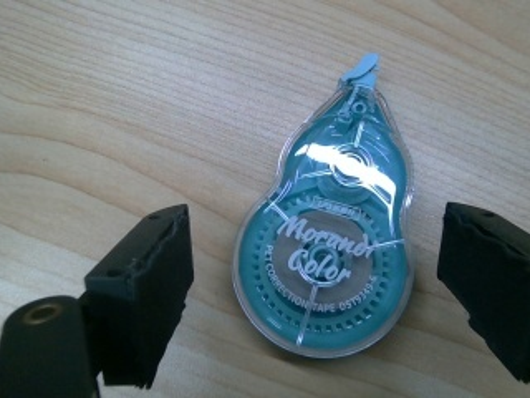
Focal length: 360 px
how big is the teal correction tape dispenser seen at (325, 272) lengthwise
[a] 15.6 cm
[b] 7.5 cm
[c] 3.6 cm
b
is the teal correction tape dispenser seen at (325, 272) thinner than 7 cm across
[a] Yes
[b] No
a
